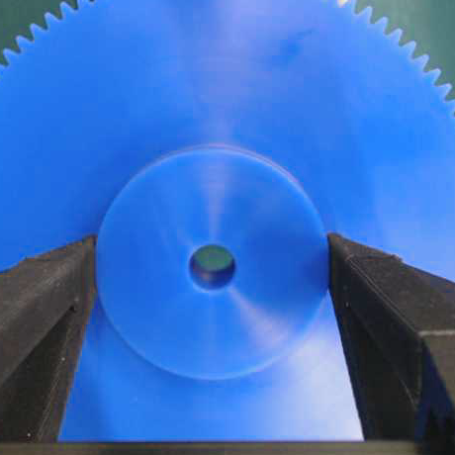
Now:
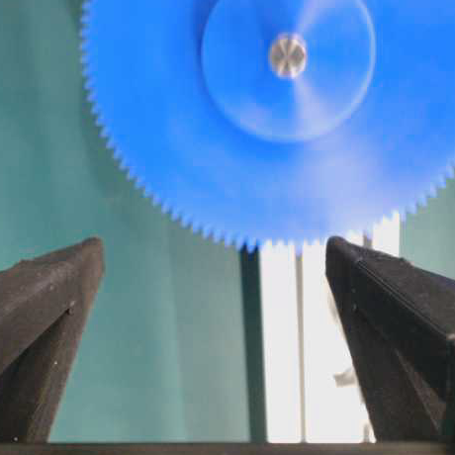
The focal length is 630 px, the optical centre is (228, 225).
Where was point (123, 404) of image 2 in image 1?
out of view
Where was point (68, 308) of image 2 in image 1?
on the gripper
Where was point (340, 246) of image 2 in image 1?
on the gripper
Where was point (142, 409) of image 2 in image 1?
out of view
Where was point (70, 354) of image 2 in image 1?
on the gripper
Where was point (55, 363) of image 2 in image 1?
on the gripper
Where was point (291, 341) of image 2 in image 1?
out of view
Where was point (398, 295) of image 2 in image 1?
on the gripper
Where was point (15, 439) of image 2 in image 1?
on the gripper
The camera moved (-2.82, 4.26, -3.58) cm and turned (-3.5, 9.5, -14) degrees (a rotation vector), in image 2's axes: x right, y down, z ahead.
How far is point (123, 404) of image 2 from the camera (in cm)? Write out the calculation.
In image 1: out of view, so can't triangulate
Estimated depth ≈ 32.9 cm
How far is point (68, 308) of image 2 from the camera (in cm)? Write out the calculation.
In image 1: it moves with the camera, so can't triangulate
Estimated depth ≈ 14.4 cm
